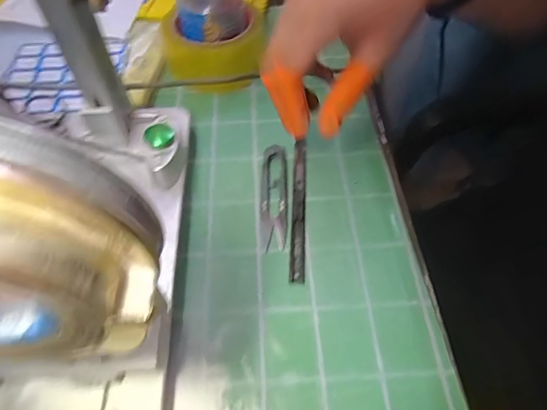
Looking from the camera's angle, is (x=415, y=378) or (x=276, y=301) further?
(x=276, y=301)

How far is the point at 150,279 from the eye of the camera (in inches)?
6.48

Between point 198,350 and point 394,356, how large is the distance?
0.430 feet

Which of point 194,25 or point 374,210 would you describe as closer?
point 374,210

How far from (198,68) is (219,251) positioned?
0.657 feet

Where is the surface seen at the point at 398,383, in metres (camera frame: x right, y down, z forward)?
(0.080, 0.114, 0.268)

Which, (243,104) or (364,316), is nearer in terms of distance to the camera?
(364,316)

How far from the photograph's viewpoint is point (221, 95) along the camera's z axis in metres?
0.430

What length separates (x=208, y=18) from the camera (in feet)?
1.260

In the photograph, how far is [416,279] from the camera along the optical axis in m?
0.311

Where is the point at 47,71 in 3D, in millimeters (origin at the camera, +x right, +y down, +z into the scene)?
(-232, -137, 432)

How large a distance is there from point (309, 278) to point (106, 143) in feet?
0.672

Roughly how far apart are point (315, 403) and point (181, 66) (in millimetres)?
335

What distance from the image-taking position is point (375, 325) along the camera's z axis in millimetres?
291

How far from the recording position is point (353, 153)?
383 mm

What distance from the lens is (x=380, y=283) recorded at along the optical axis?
308 millimetres

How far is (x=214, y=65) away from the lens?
41.4 centimetres

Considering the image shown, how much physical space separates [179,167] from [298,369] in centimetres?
18.0

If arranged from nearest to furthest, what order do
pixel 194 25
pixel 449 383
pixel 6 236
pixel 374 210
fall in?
1. pixel 6 236
2. pixel 449 383
3. pixel 374 210
4. pixel 194 25

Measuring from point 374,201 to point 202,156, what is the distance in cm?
15.9

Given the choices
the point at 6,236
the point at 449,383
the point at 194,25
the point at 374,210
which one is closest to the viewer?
the point at 6,236

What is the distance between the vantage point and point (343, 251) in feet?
1.064

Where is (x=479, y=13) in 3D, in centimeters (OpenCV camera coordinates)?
(16.9, -15.6, 34.4)
